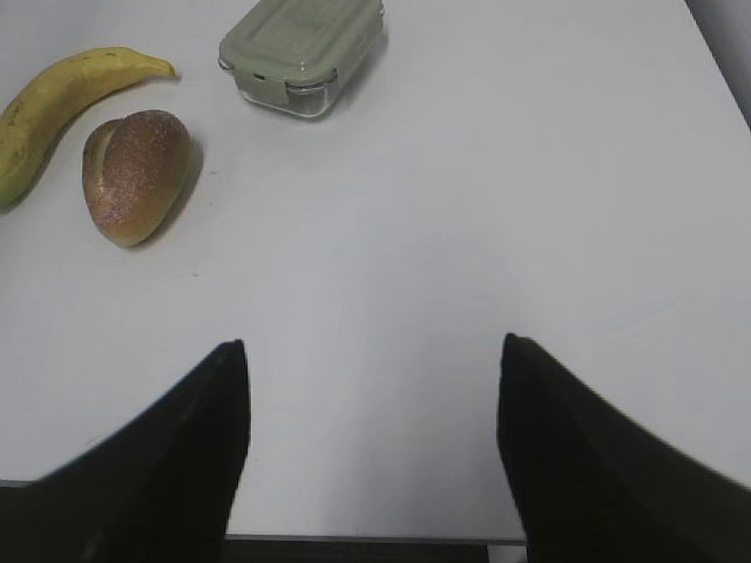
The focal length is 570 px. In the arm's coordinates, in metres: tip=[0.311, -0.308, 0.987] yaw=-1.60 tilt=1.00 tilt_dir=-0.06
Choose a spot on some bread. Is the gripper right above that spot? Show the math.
Bread: pixel (135, 174)
Spot straight below the gripper: (342, 535)
Gap right in the picture: about -0.141 m
Gap up in the picture: about 0.213 m
Picture right, in the arm's axes = (cos(yaw), sin(yaw)) = (cos(-1.60), sin(-1.60)) = (-0.029, -1.000)
Picture up, in the arm's axes = (-sin(yaw), cos(yaw)) = (1.000, -0.029)
Move = gap right * picture right + gap up * picture up = -0.141 * (-0.029, -1.000) + 0.213 * (1.000, -0.029) = (0.217, 0.135) m
Goal = tip + move = (0.311, -0.308) + (0.217, 0.135) = (0.528, -0.173) m
Length of the move = sqrt(0.217^2 + 0.135^2) = 0.256 m
Lined up (within 0.02 m)? 0.256 >= 0.02, so no
